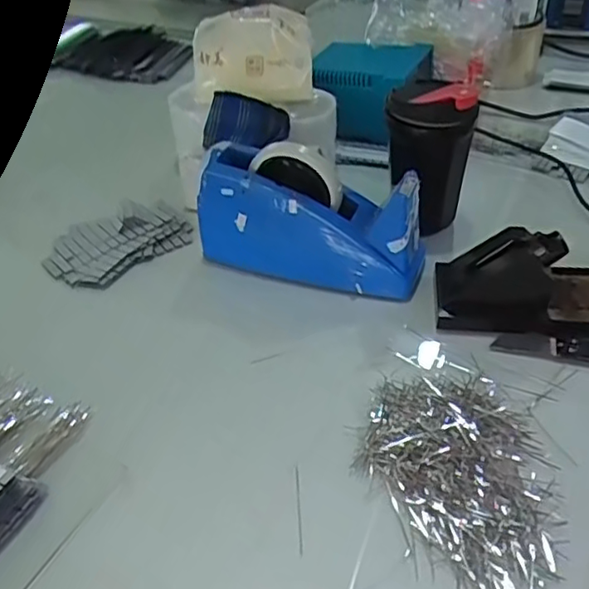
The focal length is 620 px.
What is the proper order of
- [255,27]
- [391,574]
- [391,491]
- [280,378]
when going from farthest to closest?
[255,27]
[280,378]
[391,491]
[391,574]

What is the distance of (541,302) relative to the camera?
0.563 m

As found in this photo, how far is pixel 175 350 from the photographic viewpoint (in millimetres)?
523

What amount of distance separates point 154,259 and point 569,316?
0.394 m

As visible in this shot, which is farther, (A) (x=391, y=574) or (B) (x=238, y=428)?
(B) (x=238, y=428)

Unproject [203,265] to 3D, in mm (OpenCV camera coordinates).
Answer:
(-91, -29, 624)

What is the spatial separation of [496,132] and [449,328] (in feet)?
1.125

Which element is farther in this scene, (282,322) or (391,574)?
(282,322)

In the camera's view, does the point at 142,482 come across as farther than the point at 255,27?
No

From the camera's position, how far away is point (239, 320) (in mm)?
559

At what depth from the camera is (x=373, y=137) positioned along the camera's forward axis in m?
0.744

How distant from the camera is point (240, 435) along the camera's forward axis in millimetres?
462

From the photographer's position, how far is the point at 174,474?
438 mm

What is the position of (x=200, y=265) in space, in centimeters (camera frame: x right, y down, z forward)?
(-9.4, -2.9, 62.5)

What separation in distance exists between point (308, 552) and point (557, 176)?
528 millimetres

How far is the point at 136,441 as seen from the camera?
18.07 inches

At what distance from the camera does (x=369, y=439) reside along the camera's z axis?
456mm

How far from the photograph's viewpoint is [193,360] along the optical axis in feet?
1.691

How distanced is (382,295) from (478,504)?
0.717 feet

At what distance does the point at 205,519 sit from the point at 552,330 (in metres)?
0.324

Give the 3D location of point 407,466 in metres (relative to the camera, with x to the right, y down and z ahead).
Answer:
(0.079, 0.121, 0.438)

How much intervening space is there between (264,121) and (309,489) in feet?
1.228

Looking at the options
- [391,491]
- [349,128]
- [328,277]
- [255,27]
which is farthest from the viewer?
[349,128]
